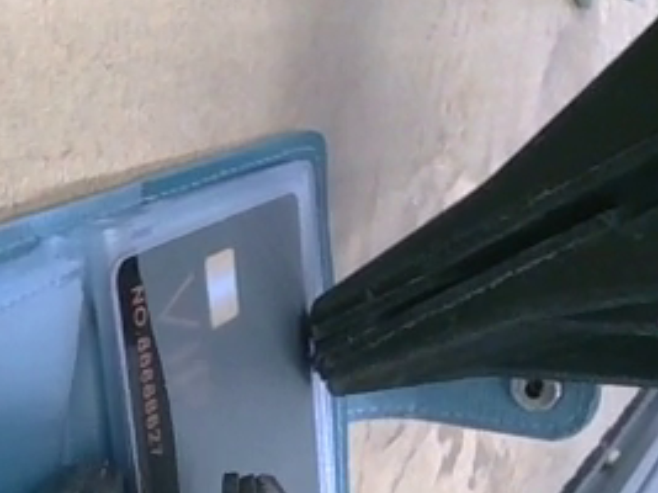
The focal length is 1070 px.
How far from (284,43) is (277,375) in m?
0.062

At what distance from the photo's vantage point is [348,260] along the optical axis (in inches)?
9.09

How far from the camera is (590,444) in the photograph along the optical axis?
1.514 feet

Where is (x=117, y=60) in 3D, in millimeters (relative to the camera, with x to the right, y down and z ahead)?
(-31, -27, 155)

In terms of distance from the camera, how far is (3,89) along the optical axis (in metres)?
0.134

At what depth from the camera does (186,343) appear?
0.155 meters

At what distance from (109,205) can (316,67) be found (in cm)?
7.5

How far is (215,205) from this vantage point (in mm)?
165

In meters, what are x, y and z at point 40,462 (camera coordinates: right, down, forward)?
(-0.037, 0.028, 0.132)

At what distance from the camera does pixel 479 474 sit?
323 mm

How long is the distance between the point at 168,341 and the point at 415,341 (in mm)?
43

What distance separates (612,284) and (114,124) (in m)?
0.075

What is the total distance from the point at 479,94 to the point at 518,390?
0.121 meters

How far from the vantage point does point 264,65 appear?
194mm

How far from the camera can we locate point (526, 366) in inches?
7.34

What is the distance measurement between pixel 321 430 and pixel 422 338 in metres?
0.035

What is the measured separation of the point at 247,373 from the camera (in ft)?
0.561

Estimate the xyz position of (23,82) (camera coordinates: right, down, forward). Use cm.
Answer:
(-4.0, -2.1, 13.8)
